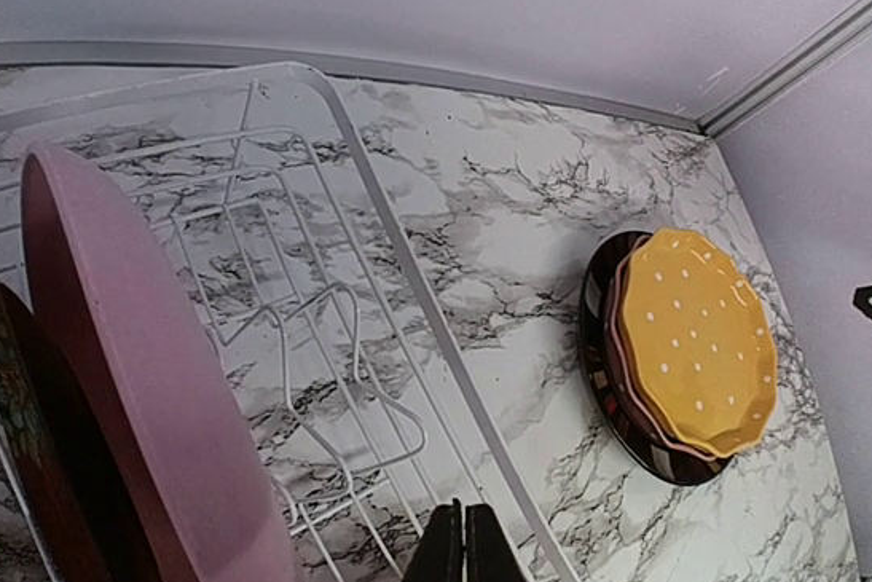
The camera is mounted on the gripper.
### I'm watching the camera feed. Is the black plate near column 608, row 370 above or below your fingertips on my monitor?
above

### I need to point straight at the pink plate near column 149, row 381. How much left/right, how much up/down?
left: 1.9 inches, up: 1.5 inches

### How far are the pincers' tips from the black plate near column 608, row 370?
about 11.6 inches

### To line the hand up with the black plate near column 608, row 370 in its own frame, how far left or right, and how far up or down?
right: 4.1 inches, down: 5.6 inches

